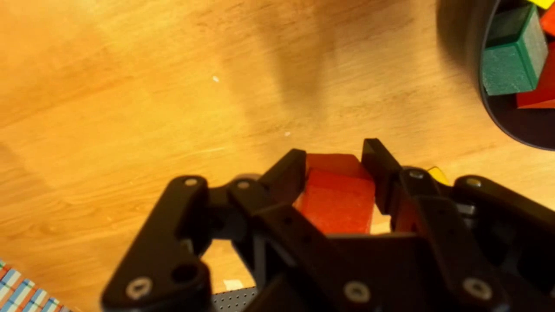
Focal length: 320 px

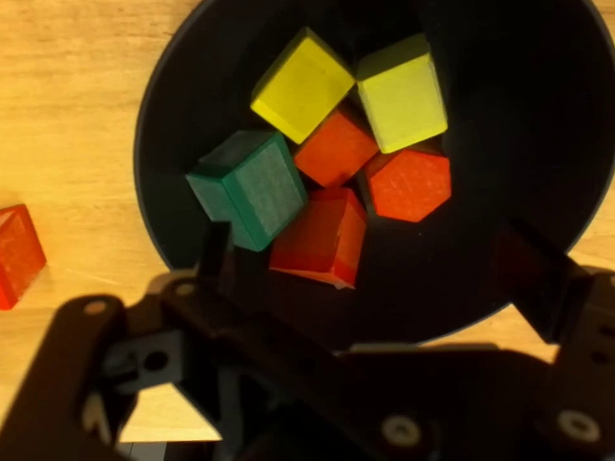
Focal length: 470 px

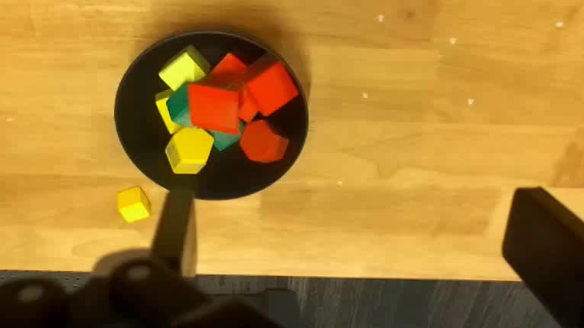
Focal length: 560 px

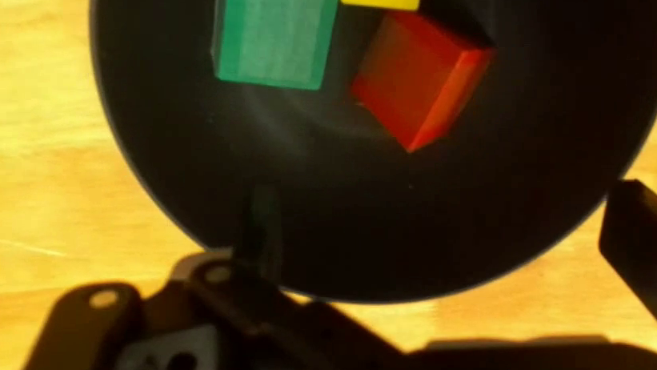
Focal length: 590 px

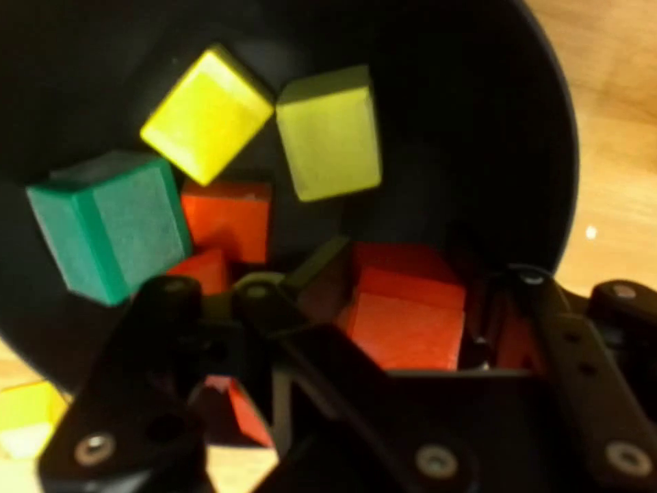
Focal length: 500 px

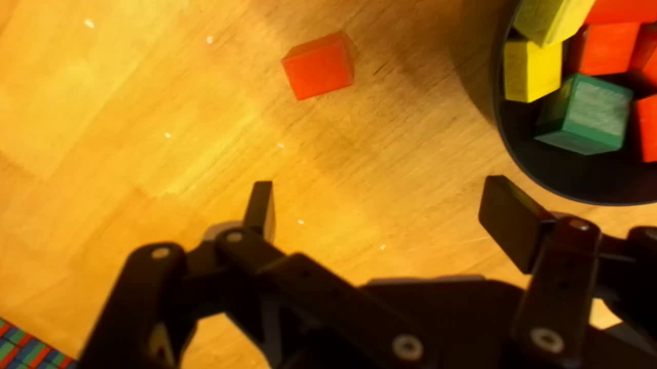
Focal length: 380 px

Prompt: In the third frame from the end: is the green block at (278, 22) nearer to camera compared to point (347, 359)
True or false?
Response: False.

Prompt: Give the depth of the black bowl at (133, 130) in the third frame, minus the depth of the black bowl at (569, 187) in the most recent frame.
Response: 29.9 cm.

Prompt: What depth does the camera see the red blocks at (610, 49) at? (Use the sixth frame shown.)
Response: 21.0 cm.

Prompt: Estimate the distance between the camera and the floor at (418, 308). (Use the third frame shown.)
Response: 176.7 cm.

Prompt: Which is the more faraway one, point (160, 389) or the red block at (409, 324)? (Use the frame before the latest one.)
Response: The red block at (409, 324).

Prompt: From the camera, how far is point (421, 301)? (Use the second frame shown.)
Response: 22.1 cm.

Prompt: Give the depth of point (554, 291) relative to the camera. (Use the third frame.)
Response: 13.6 cm.

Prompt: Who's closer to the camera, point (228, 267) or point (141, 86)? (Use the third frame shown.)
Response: Point (141, 86).

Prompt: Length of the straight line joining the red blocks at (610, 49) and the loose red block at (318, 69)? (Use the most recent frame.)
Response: 16.4 cm.

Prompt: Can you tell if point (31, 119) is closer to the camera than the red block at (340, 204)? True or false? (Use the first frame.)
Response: False.

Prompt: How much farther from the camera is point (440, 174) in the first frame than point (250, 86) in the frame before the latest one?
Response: 12.3 cm.

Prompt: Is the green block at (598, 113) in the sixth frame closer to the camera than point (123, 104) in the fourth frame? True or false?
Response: False.

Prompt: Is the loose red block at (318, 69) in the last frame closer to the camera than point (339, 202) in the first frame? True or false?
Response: False.

